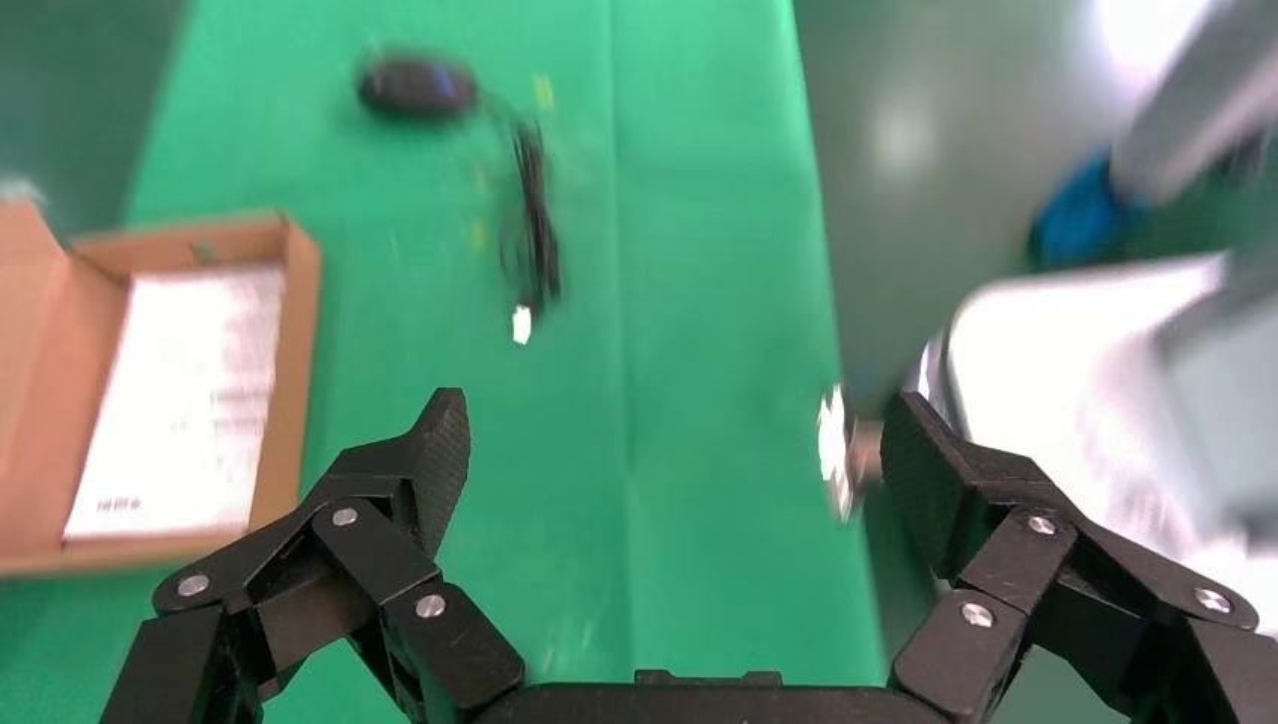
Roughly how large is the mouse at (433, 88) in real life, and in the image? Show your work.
Physical size ≈ 9.8 cm
Endpoints: (361, 81), (476, 93)
Size in the image = sqrt((476 - 361)^2 + (93 - 81)^2) = 116 px
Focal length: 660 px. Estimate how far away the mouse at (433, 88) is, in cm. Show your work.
Depth = focal length * physical size / size in the image = 660 * 9.8 / 116 = 55.8 cm
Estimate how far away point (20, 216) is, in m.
0.47
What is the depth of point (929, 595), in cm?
40.0
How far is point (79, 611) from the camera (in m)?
0.44
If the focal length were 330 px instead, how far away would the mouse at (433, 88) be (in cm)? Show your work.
Depth = focal length * physical size / size in the image = 330 * 9.8 / 116 = 27.9 cm
